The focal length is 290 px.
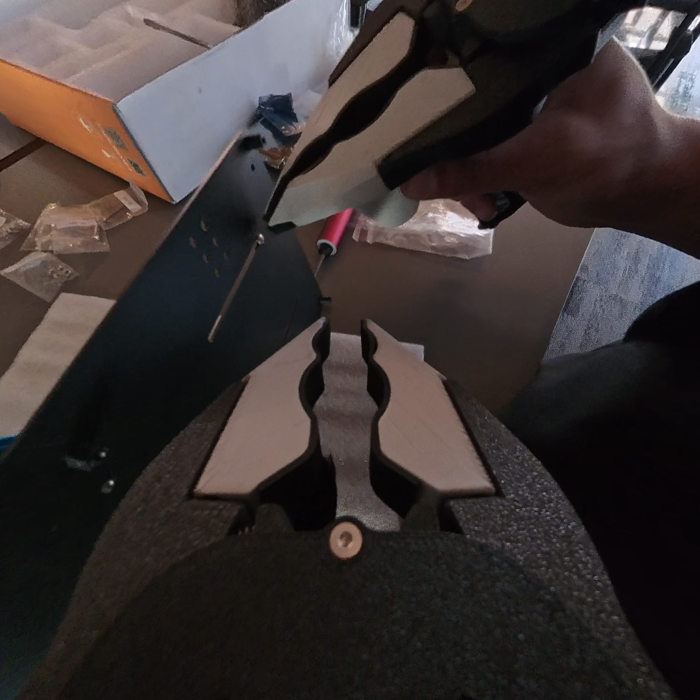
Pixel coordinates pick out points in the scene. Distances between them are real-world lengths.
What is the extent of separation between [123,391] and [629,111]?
0.744 feet

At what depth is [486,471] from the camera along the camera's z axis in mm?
67

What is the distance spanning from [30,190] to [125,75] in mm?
158

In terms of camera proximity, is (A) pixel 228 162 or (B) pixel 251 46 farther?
(B) pixel 251 46

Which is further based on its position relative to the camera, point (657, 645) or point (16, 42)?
point (16, 42)

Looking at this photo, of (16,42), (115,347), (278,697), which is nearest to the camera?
(278,697)

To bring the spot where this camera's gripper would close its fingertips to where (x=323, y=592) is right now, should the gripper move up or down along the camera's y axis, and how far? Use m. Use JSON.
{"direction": "down", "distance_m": 0.052}

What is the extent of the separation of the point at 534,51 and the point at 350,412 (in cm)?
18.9

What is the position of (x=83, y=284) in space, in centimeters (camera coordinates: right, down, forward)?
(-23.7, -5.8, 26.1)

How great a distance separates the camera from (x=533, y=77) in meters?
0.093

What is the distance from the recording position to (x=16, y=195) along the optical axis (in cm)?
31.1

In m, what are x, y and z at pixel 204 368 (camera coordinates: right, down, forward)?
(-0.062, 0.008, 0.125)

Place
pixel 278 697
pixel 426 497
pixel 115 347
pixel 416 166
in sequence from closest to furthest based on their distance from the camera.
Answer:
pixel 278 697 < pixel 426 497 < pixel 115 347 < pixel 416 166

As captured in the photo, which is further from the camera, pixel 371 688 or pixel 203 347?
pixel 203 347

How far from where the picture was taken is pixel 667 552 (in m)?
0.127

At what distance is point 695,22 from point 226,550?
273.1 cm

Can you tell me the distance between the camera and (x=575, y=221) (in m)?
0.170

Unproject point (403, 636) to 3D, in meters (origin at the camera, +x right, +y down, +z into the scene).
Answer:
(0.008, 0.040, 0.041)

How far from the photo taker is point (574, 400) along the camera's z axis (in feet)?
0.667

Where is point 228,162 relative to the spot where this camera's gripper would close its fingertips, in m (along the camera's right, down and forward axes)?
(-0.055, -0.070, -0.020)

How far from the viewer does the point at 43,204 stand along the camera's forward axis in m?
0.305

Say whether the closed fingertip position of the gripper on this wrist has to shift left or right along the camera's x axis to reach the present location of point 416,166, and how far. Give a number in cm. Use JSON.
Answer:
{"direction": "right", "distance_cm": 2.6}

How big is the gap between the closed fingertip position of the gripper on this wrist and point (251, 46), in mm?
324

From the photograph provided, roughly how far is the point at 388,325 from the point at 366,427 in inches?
3.33

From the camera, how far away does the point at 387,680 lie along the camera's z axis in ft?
0.124

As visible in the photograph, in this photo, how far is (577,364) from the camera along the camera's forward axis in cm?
22.5

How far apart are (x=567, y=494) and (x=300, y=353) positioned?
176 millimetres
